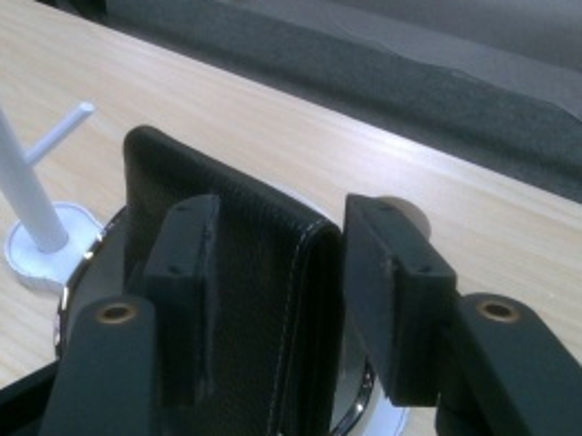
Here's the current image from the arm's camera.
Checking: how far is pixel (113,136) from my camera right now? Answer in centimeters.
36.9 centimeters.

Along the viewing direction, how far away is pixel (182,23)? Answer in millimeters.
1636 millimeters.

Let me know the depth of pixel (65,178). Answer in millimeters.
339 millimeters.

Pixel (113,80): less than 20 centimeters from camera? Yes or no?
No.

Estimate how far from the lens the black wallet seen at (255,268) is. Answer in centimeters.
11.7 centimeters.

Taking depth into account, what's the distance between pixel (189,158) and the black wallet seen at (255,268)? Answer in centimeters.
6.0 centimeters.

